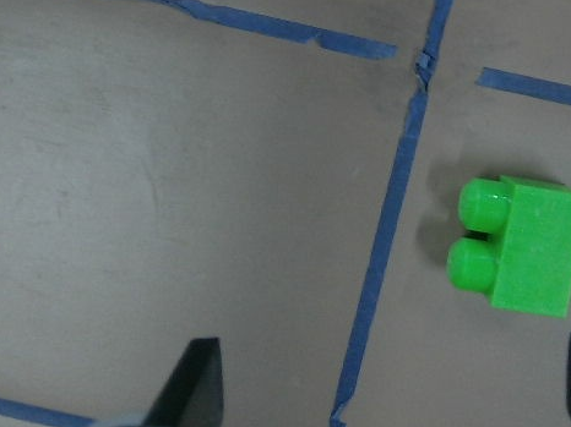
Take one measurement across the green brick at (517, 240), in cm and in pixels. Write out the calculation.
Real span ≈ 6.4 cm
Edges: (504, 307), (529, 180)
Span in pixels = √((529 - 504)² + (307 - 180)²) = 129 px
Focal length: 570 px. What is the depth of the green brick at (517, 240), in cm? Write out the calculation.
Depth = focal length · real span / span in pixels = 570 · 6.4 / 129 = 28.3 cm
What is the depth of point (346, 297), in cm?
31.4
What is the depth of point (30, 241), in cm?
31.1
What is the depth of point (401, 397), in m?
0.319
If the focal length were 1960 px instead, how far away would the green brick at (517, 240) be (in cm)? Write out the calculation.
Depth = focal length · real span / span in pixels = 1960 · 6.4 / 129 = 97.2 cm
